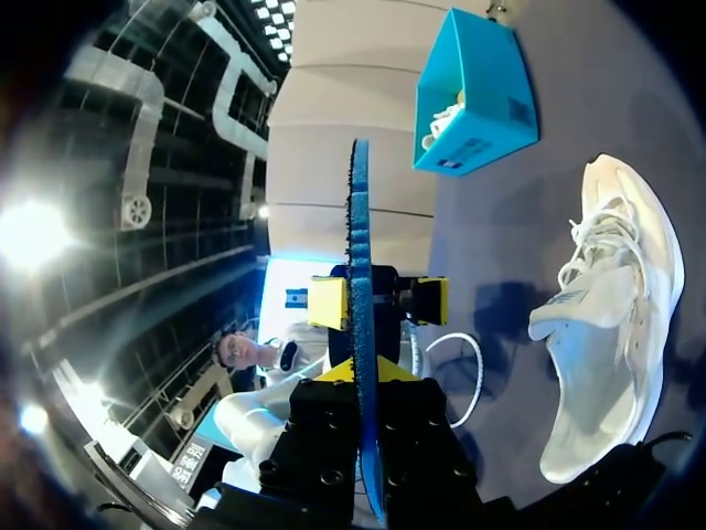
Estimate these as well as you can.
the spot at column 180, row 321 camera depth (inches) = 158.2
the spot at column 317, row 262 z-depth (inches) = 76.8
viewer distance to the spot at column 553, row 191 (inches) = 9.5
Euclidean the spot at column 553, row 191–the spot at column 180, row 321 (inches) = 241.6
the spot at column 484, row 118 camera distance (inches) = 10.0
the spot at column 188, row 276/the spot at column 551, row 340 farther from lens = spot at column 188, row 276
